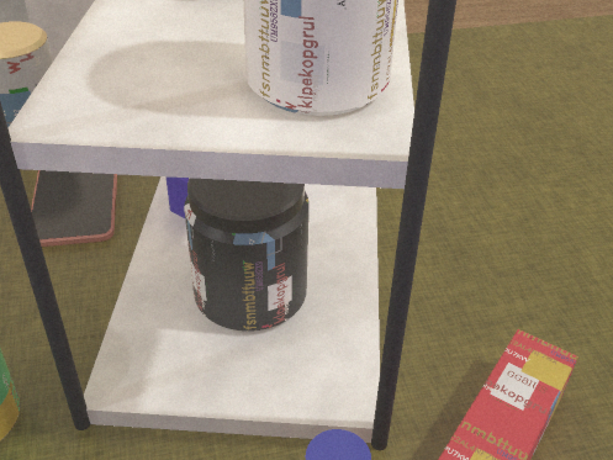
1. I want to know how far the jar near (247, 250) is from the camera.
49.4 cm
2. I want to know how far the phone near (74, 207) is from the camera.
67.3 cm
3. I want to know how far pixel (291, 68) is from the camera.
35.8 cm
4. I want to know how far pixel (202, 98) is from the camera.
39.1 cm
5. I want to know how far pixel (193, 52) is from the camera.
43.0 cm
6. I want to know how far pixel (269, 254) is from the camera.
50.1 cm
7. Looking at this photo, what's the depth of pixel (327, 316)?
56.7 cm
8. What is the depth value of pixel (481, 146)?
77.6 cm
